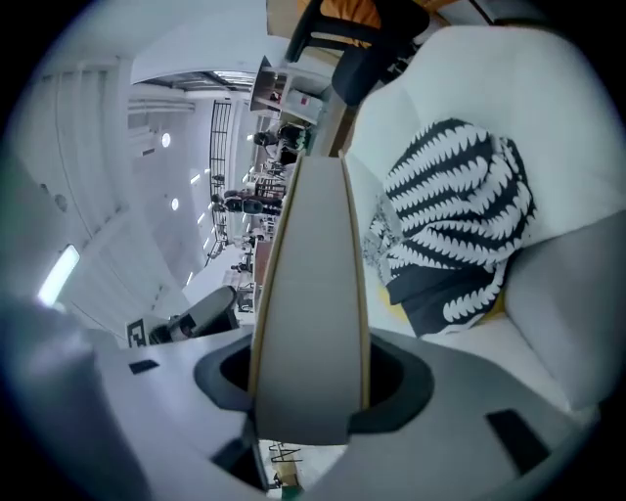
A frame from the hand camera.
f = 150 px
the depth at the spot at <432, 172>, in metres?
0.242 metres from the camera.
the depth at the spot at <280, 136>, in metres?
1.619 metres from the camera.
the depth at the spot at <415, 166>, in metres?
0.278 metres from the camera.
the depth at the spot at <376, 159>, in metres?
0.372 metres from the camera.
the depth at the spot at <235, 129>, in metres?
4.300 metres from the camera.
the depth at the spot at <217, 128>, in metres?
4.140 metres from the camera.
